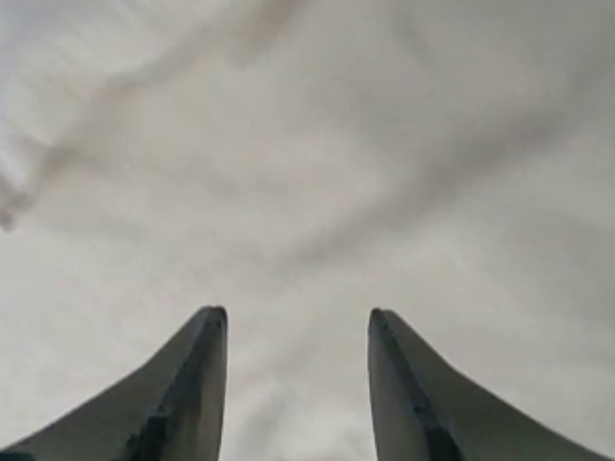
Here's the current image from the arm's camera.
What's the distance to the surface at (415, 139) from the camera position? Roughly is fine. Tell me briefly.
Answer:
Maybe 22 centimeters.
What's the distance to the surface at (184, 53) from the camera position? Roughly is fine. Tell me briefly.
Answer:
Maybe 24 centimeters.
What's the distance to the surface at (291, 334) from the camera position? Roughly is fine. Tell me briefly.
Answer:
Maybe 28 centimeters.
What's the distance to the surface at (81, 287) from the camera position? Roughly is fine. Tell me briefly.
Answer:
Maybe 31 centimeters.
What's the distance to the surface at (349, 304) from the camera position? Roughly is fine. Tell me briefly.
Answer:
Maybe 26 centimeters.
What's the distance to the surface at (360, 265) from the camera position? Roughly is fine. Tell me briefly.
Answer:
Maybe 25 centimeters.
The surface at (205, 68) closer than 52 centimeters to the lens? (Y/N)
Answer:
Y
